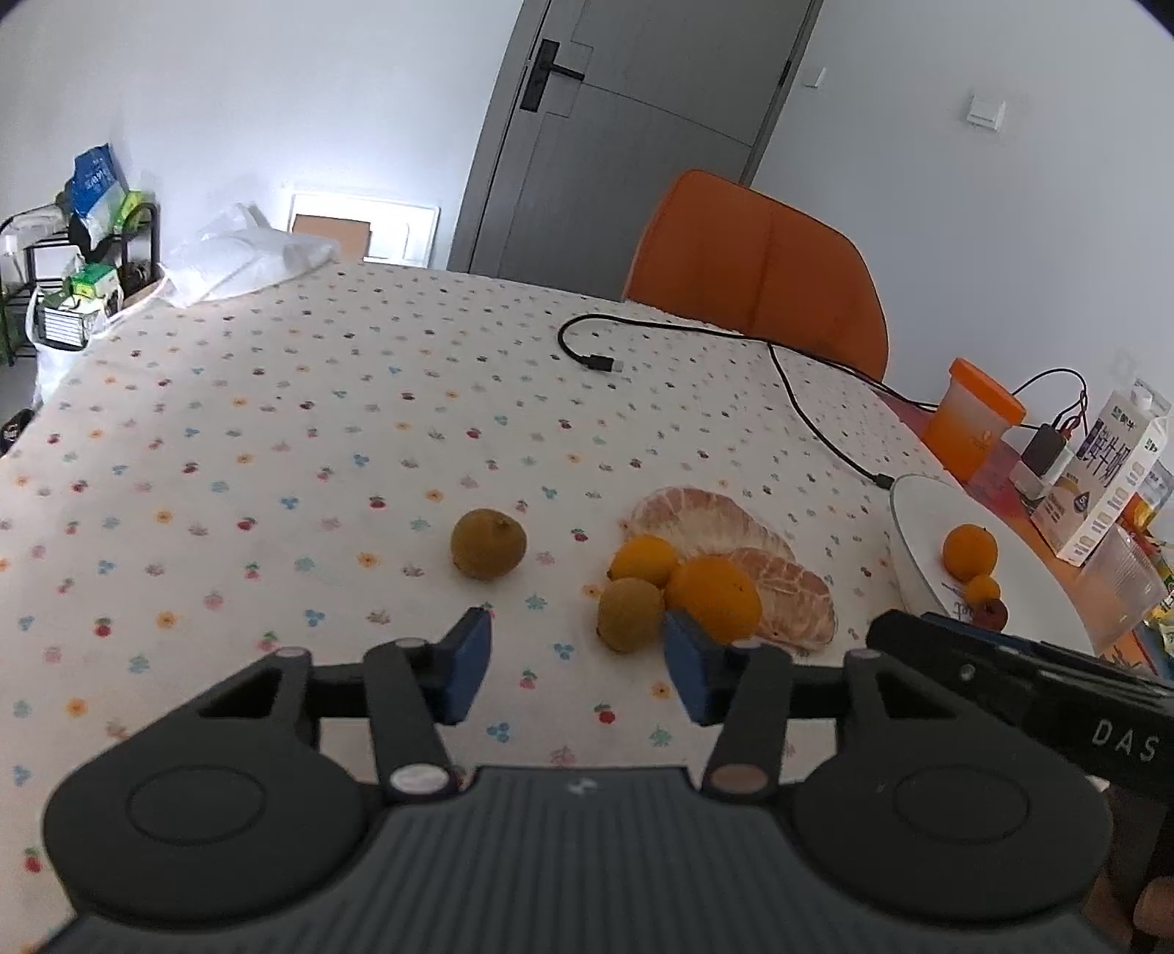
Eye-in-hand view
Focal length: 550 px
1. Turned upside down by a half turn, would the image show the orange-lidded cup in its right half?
no
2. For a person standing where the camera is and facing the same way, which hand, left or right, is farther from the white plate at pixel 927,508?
left
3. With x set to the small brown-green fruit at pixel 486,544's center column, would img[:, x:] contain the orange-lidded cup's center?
yes
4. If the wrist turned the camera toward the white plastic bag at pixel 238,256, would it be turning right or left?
left
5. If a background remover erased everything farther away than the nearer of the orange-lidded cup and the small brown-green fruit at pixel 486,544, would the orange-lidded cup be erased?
yes
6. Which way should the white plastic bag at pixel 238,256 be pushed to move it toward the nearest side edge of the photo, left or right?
left
